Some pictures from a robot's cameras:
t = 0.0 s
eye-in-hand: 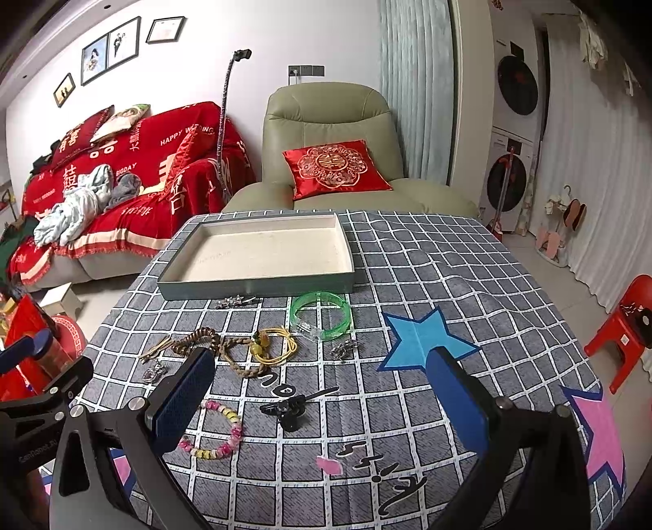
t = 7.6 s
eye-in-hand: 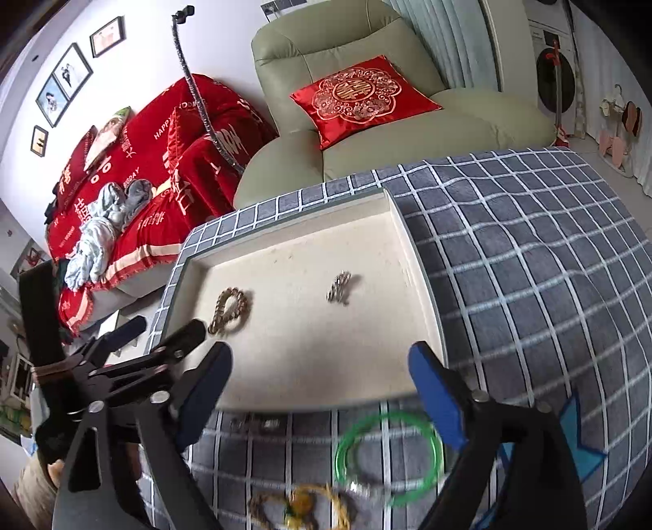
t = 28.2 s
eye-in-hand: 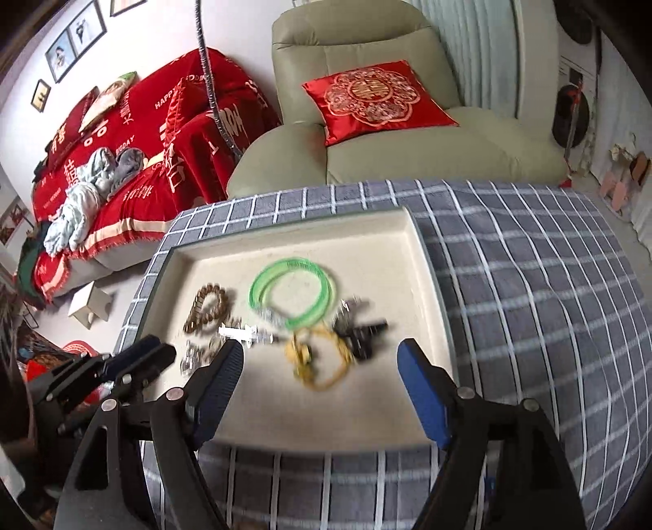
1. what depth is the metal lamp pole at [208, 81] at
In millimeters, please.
Around 483 millimeters
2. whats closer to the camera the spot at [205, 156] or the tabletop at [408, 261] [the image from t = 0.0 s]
The tabletop at [408, 261]
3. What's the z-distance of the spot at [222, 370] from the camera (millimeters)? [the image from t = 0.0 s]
Around 244 millimeters
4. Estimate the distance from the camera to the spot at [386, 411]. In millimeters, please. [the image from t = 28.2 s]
Around 160 millimeters
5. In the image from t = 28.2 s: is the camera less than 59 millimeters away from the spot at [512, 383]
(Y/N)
N
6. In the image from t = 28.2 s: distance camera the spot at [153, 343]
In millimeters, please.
Around 161 millimeters
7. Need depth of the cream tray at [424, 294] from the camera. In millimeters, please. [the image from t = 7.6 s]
Around 189 millimeters
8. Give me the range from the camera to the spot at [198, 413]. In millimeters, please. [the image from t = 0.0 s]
Around 200 millimeters
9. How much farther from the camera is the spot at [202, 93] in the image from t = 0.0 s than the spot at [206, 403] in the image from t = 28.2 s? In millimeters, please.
1209 millimeters
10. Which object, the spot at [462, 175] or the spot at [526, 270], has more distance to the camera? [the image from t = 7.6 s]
The spot at [462, 175]
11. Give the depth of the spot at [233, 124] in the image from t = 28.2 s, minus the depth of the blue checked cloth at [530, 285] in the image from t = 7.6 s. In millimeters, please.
658 millimeters
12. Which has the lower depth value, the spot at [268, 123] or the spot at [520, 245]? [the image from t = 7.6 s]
The spot at [520, 245]
